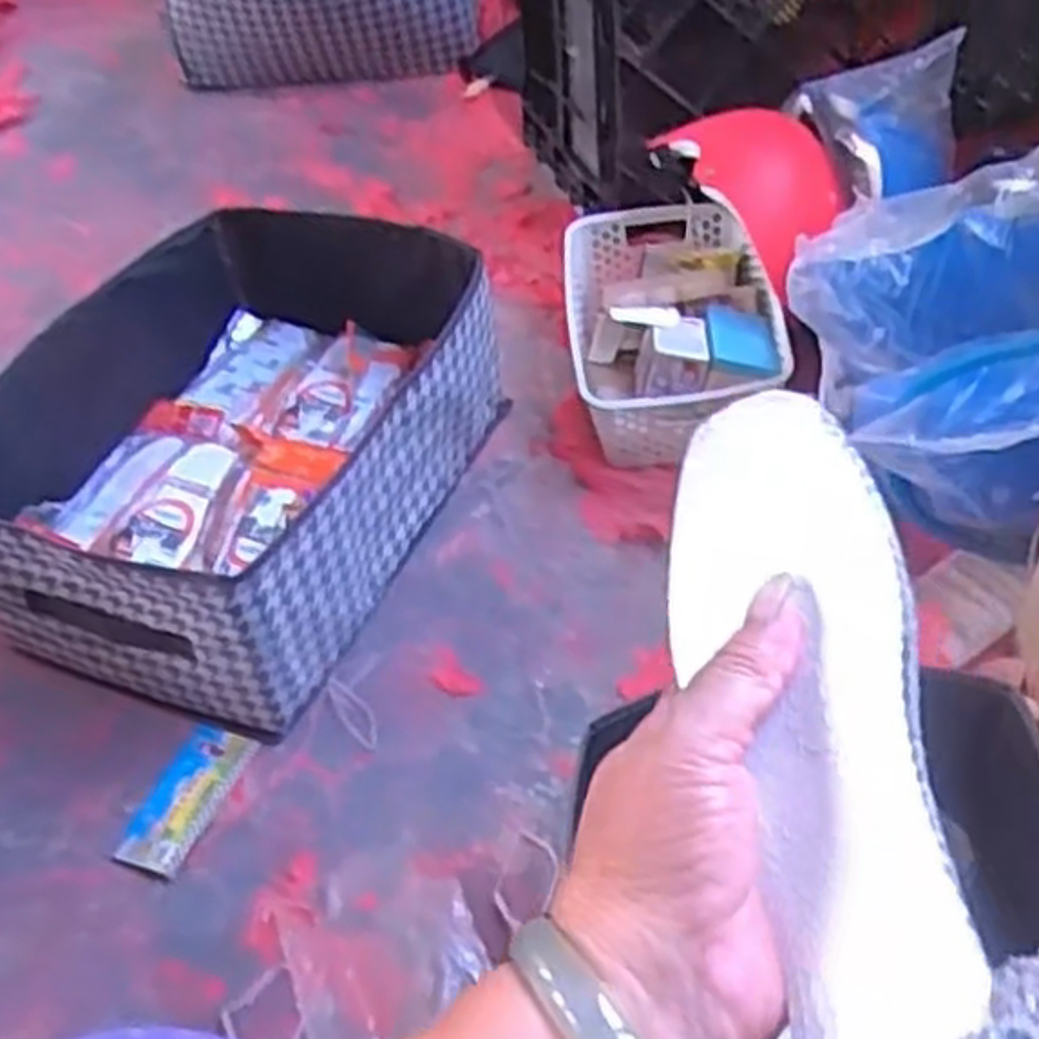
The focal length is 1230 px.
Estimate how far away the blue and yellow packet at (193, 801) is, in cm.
93.7
